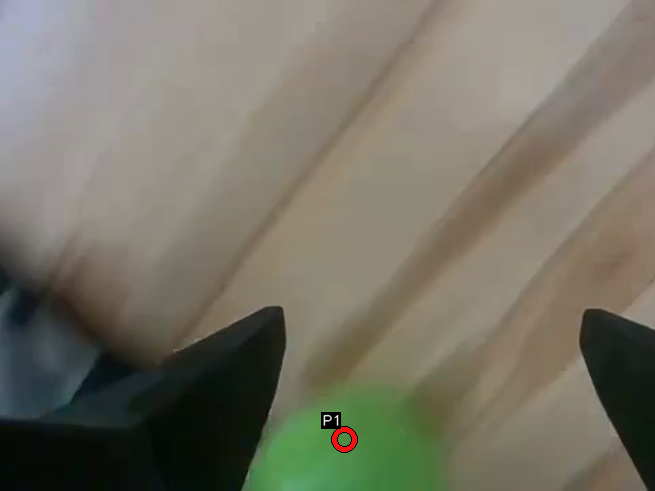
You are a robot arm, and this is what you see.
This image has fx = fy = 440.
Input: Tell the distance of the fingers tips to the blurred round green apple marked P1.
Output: Approximately 91mm
